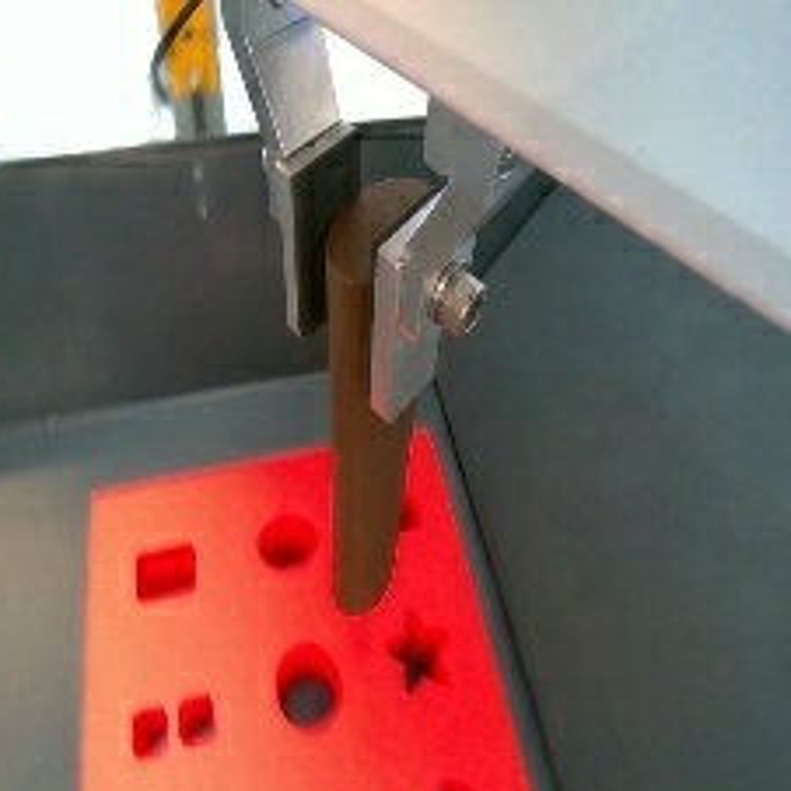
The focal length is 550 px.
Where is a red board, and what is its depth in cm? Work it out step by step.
Location: (246, 736)
Edge pixels: (85, 665), (495, 665)
Apparent span = 495 - 85 = 410 px
True span ~ 23.1 cm
Distance = focal length * true span / apparent span = 550 * 23.1 / 410 = 31.0 cm
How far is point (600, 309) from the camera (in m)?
0.367
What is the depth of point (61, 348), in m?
0.400
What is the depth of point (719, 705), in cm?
28.0
